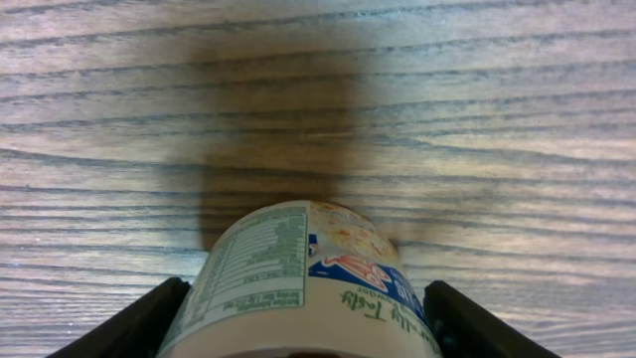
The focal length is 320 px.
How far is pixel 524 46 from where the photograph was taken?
9.0cm

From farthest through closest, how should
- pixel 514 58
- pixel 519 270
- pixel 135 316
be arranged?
pixel 519 270
pixel 514 58
pixel 135 316

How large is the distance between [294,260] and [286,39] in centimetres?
5.8

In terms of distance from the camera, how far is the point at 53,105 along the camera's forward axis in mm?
93

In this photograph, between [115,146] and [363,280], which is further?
[115,146]

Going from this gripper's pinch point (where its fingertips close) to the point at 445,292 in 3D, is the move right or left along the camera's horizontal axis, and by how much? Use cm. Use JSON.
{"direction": "right", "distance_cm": 3.4}

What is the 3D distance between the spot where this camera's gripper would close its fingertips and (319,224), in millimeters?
22

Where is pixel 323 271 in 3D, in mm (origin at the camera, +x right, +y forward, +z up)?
(2, 71, -21)

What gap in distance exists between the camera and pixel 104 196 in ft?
0.336

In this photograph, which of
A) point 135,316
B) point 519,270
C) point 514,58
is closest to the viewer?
point 135,316

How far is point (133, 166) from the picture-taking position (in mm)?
99

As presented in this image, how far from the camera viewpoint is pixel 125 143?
0.318ft

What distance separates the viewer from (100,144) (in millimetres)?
97

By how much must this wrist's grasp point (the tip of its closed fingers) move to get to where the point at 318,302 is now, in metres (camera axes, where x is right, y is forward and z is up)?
(0.001, -0.032, 0.010)

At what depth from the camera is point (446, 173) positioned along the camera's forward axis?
0.336 ft

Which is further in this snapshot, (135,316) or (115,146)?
(115,146)

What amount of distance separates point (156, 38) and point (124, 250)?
0.230 ft

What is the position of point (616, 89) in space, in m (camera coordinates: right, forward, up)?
(0.089, 0.094, 0.026)

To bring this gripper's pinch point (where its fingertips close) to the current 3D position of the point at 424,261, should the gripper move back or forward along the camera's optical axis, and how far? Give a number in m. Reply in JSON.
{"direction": "forward", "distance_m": 0.019}

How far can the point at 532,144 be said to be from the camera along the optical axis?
10.0 centimetres

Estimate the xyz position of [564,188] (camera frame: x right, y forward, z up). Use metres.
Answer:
(0.082, 0.105, -0.004)

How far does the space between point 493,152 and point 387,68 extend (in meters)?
0.043

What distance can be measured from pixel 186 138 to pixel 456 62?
82mm

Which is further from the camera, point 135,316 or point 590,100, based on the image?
point 590,100

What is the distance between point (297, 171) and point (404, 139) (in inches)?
1.35

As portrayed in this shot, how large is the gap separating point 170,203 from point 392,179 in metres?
0.072

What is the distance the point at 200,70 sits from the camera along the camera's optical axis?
90mm
